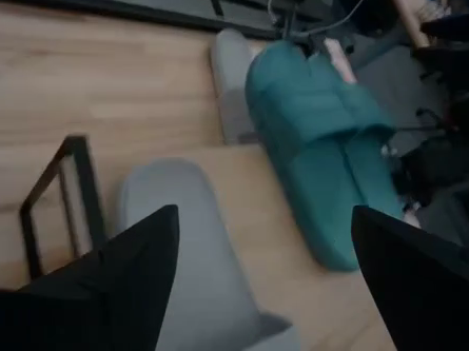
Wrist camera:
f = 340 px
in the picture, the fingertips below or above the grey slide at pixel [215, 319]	above
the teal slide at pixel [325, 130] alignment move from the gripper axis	0.077 metres to the right, 0.027 metres down
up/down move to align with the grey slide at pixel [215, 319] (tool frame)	0.123 metres down
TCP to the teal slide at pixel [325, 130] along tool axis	0.232 metres
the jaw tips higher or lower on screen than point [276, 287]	higher
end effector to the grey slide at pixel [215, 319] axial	0.086 metres
